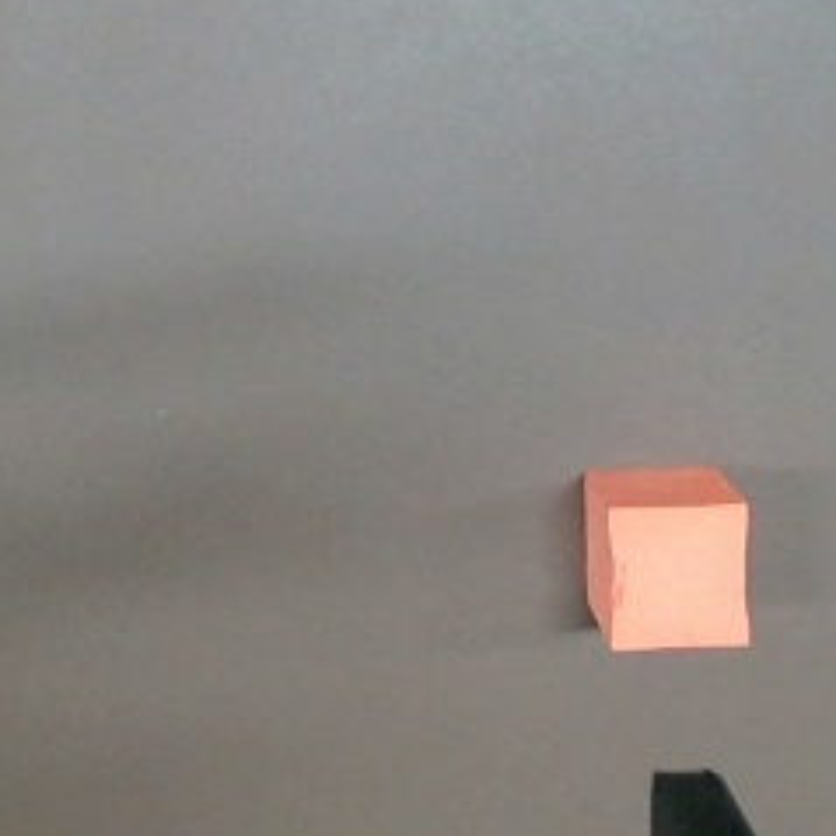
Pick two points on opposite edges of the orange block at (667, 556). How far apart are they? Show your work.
Physical size ≈ 7.8 cm
Opposite edges: (665, 469), (670, 647)
Size in pixels = √((670 − 665)² + (647 − 469)²) = 178 px
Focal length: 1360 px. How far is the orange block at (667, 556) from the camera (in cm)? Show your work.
Depth = focal length × physical size ÷ size in pixels = 1360 × 7.8 ÷ 178 = 59.6 cm
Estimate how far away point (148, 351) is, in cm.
61.5
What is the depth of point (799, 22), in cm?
58.6
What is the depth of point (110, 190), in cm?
60.3
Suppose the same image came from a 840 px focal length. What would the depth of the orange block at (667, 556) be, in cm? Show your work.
Depth = focal length × physical size ÷ size in pixels = 840 × 7.8 ÷ 178 = 36.8 cm
